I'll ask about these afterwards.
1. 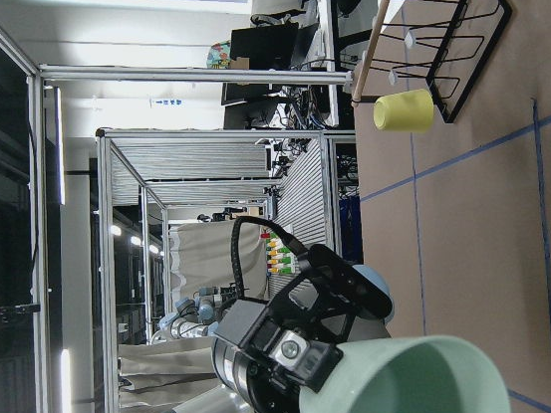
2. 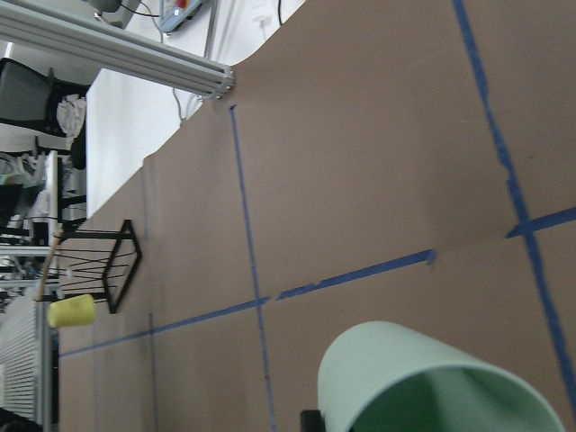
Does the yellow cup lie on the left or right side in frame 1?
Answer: right
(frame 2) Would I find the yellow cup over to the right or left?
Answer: left
